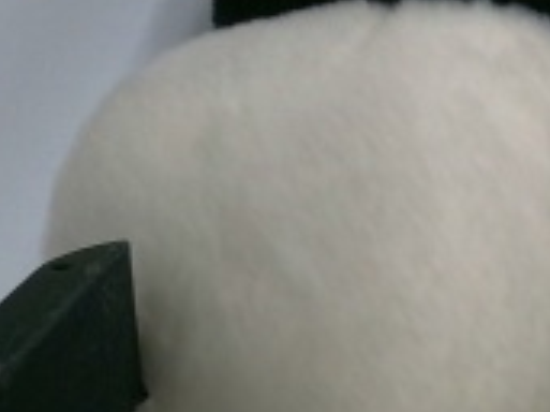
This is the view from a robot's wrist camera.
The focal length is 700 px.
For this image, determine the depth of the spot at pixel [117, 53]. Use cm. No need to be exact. 26 cm.
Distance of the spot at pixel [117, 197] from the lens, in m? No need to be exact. Around 0.12 m.
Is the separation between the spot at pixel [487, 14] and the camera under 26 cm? Yep.
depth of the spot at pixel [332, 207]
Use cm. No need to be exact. I'd estimate 11 cm.
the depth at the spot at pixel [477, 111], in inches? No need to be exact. Estimated at 5 in.
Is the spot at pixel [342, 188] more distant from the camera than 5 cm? Yep.
